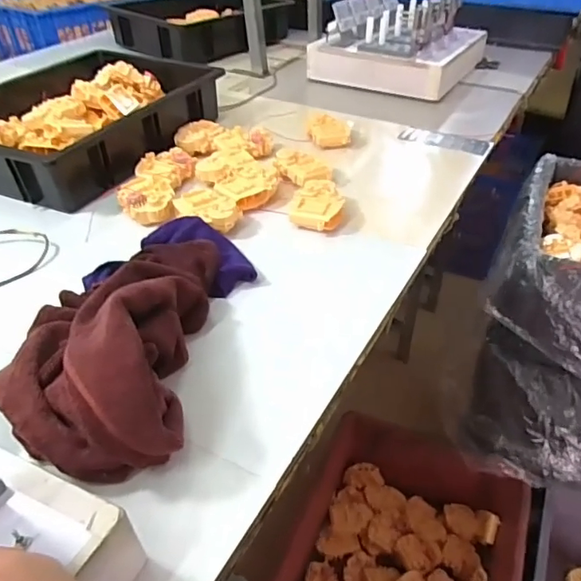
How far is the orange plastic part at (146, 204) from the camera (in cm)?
70.5
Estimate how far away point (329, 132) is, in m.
0.88
